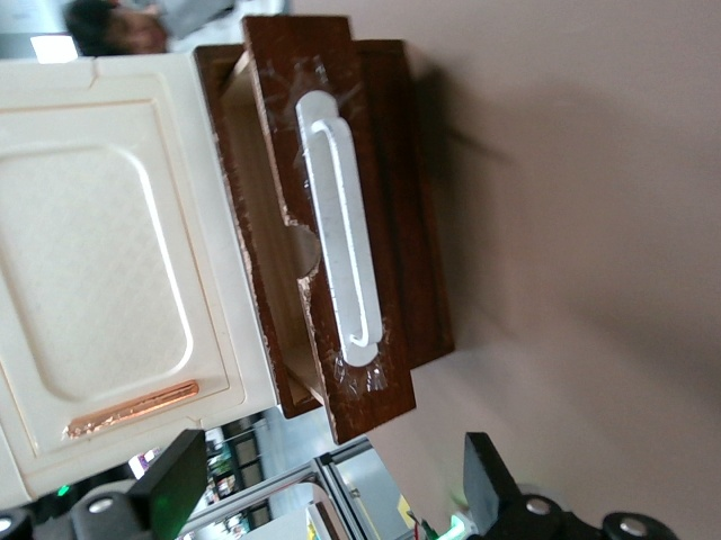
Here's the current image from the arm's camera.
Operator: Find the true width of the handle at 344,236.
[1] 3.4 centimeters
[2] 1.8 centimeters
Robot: 1
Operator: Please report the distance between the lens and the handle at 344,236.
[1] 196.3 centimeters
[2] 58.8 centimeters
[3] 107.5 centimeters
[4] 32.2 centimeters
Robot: 4
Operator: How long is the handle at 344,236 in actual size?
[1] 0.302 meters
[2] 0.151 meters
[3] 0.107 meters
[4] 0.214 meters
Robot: 4
